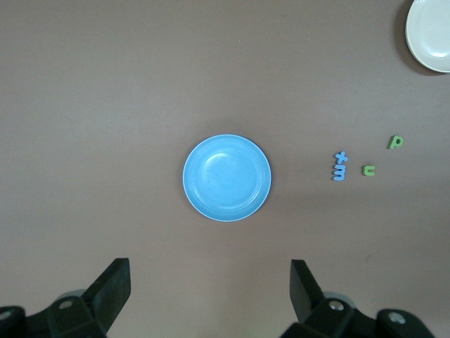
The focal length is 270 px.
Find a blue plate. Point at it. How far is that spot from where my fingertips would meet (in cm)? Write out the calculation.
Where the fingertips would meet: at (210, 275), depth ≈ 16.4 cm
Blue plate: at (226, 177), depth ≈ 63.6 cm
Ahead = object depth - fingertip depth = 63.6 - 16.4 = 47.2 cm
Right of the fingertips ≈ 0.9 cm
Down from the fingertips ≈ -4.9 cm
Straight-line distance = sqrt(ahead^2 + right^2 + down^2) = sqrt(47.2^2 + 0.9^2 + (-4.9)^2) = 47.5 cm
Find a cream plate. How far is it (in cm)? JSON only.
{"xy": [430, 32], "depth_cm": 58.5}
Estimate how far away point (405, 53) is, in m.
0.61
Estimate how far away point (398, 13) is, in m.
0.59
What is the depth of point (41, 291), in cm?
67.9
